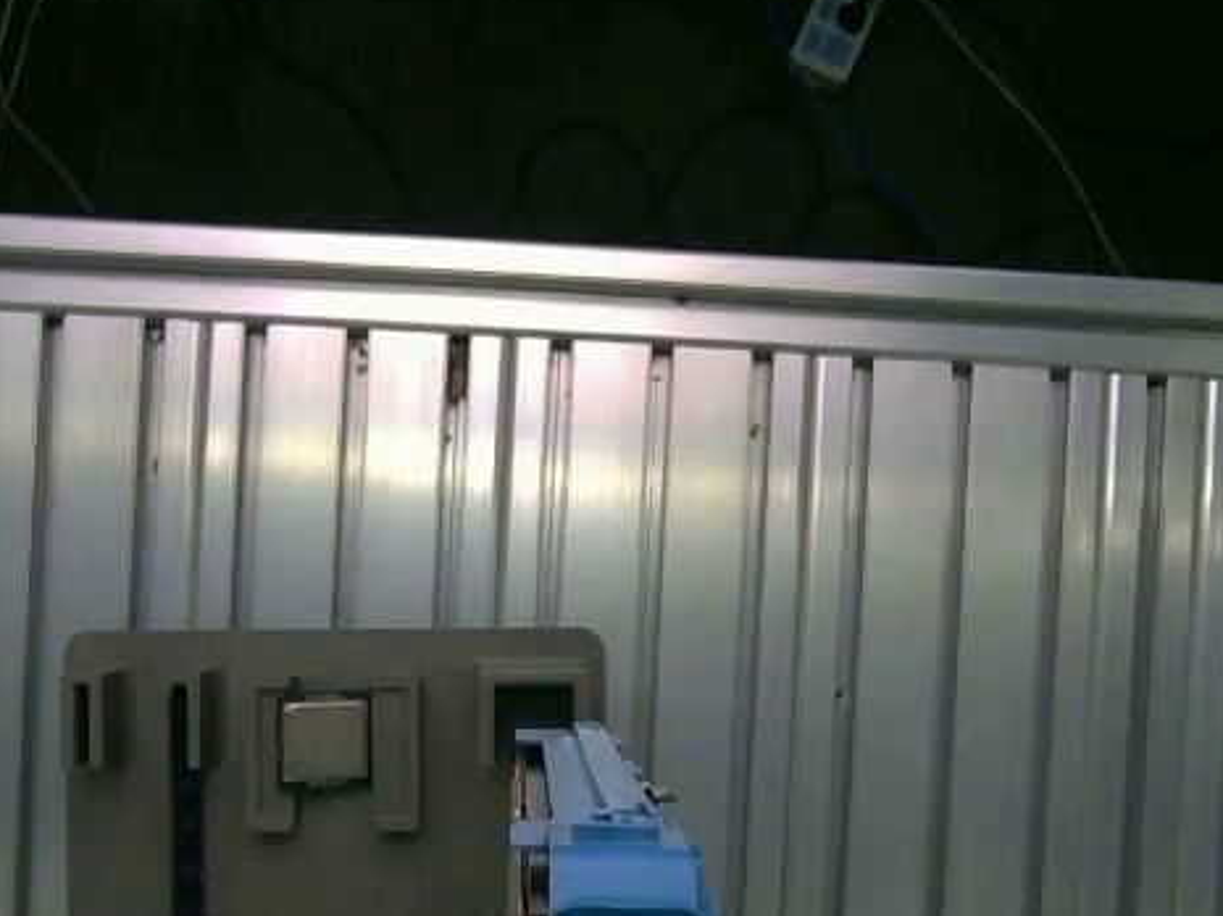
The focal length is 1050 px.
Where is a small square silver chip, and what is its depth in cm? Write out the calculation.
Pixel: (319, 740)
Opposite edges: (280, 742), (369, 742)
Size in the image = 369 - 280 = 89 px
True size: about 3.3 cm
Depth = focal length * true size / size in the image = 1050 * 3.3 / 89 = 38.9 cm
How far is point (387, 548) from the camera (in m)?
0.410
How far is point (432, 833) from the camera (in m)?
0.401
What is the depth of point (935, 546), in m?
0.414
